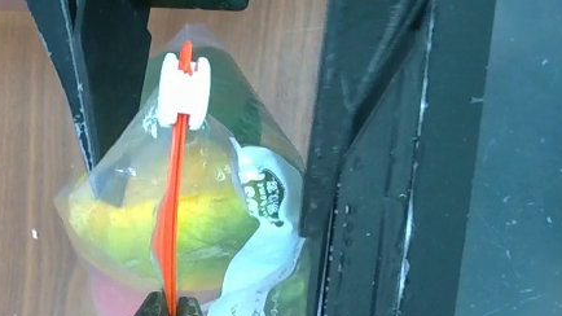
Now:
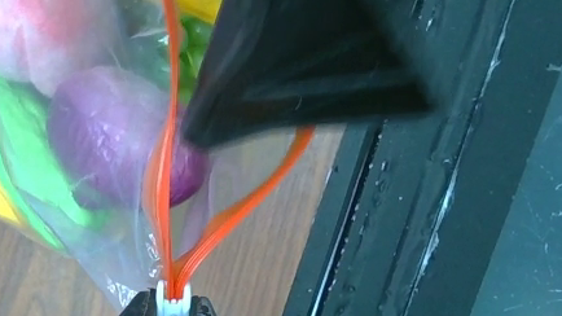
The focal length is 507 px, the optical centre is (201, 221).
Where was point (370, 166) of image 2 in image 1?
[336, 211]
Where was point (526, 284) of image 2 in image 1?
[498, 289]
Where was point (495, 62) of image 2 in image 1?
[424, 105]
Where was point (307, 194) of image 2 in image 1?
hidden
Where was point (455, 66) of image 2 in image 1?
[391, 114]
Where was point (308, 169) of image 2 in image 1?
hidden
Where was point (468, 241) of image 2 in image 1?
[436, 261]
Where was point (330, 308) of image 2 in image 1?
out of view
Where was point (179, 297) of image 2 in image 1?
moved
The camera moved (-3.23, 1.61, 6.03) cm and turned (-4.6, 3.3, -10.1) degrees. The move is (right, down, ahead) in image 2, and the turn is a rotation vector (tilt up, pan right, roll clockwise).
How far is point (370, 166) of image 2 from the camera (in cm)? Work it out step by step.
Same point in image 1: (336, 211)
Lens distortion: small
With the camera's turn undone = (336, 211) rotated by (4.6, -3.3, 10.1) degrees = (309, 192)
Shift in x = 309 − 370 = -61 px
Pixels from centre = 309 − 201 = 108 px
Depth = (focal length × move right − pixels from centre × move ahead) / shift = (507 × (-3.23) − 108 × 6.03) / (-61) = (-1637.61 − 651.24) / (-61) = -2288.85 / (-61) = 37.5 cm
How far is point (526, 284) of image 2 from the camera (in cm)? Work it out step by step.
Same point in image 1: (498, 289)
Lens distortion: small
With the camera's turn undone = (498, 289) rotated by (4.6, -3.3, 10.1) degrees = (445, 293)
Shift in x = 445 − 526 = -81 px
Pixels from centre = 445 − 201 = 244 px
Depth = (focal length × move right − pixels from centre × move ahead) / shift = (507 × (-3.23) − 244 × 6.03) / (-81) = (-1637.61 − 1471.32) / (-81) = -3108.93 / (-81) = 38.4 cm
